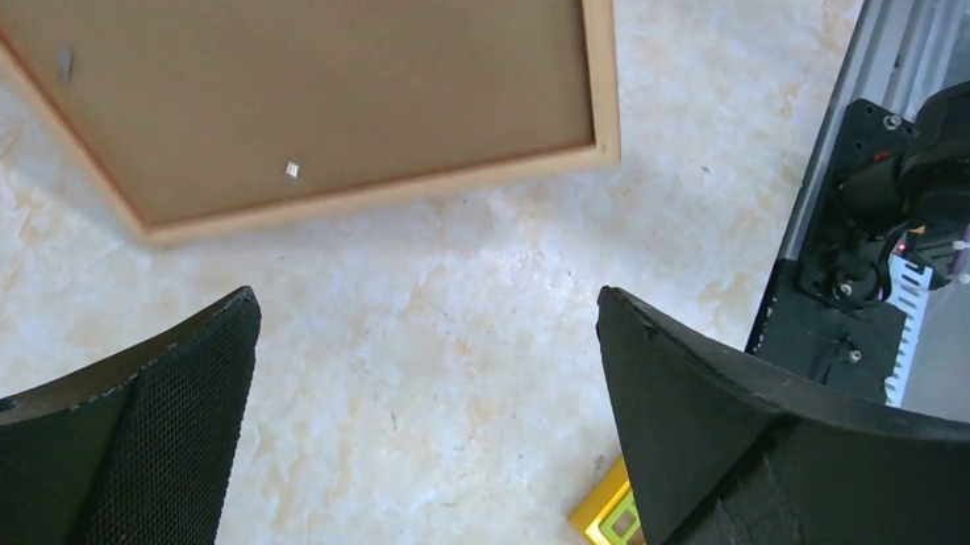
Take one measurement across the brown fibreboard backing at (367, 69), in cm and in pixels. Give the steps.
Physical span ≈ 32.1 cm
Opposite edges: (29, 69), (586, 69)
Apparent span = 586 - 29 = 557 px
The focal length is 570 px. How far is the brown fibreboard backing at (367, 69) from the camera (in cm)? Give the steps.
Distance = focal length × physical span / apparent span = 570 × 32.1 / 557 = 32.8 cm
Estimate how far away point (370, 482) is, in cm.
40.1
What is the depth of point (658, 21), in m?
0.521
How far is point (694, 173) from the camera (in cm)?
49.1
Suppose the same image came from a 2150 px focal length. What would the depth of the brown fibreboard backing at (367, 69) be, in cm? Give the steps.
Distance = focal length × physical span / apparent span = 2150 × 32.1 / 557 = 123.9 cm
